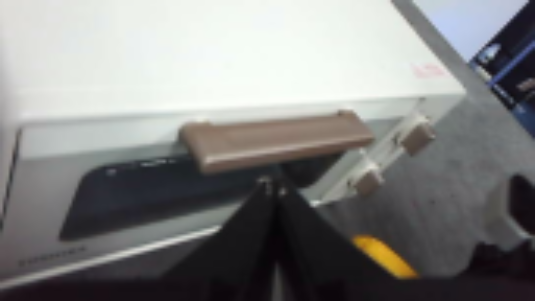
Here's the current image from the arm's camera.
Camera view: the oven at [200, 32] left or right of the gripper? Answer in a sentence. Compared with the jaws, the oven at [200, 32] is off to the left.
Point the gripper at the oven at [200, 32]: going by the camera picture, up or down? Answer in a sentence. Aiming the end effector at the oven at [200, 32] requires, in the camera image, a move up.
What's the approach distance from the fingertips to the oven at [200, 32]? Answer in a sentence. The approach-axis offset between the TCP and the oven at [200, 32] is 6.5 inches.
